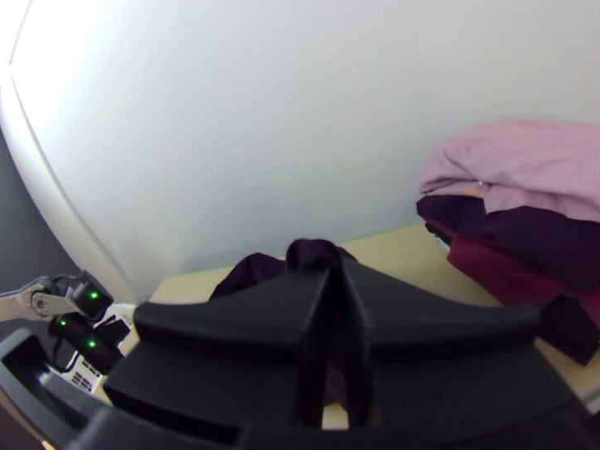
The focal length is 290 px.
the depth at point 309,124? Use a full sentence.
=> From the viewpoint of this photo, point 309,124 is 20.4 in away.
What depth does the camera see point 411,103 at? Use a full sentence.
=> From the viewpoint of this photo, point 411,103 is 17.3 in away.
please estimate depth for point 287,98
Use a full sentence.
=> Along the camera's viewing axis, point 287,98 is 19.6 in out.
